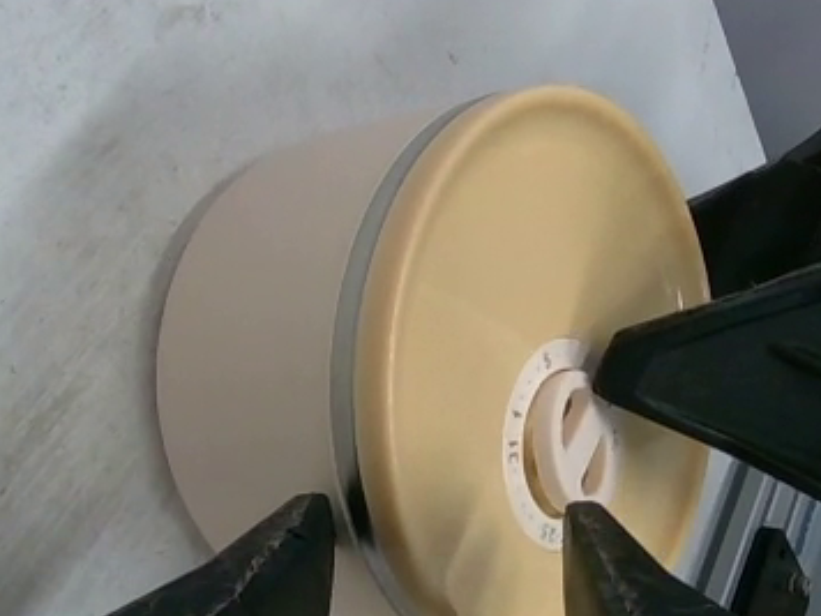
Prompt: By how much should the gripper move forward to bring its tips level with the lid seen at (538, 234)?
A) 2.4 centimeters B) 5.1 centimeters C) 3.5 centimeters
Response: B

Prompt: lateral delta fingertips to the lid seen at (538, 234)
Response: Right by 1.6 centimeters.

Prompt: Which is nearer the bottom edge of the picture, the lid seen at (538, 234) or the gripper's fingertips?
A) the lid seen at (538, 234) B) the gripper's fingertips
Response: B

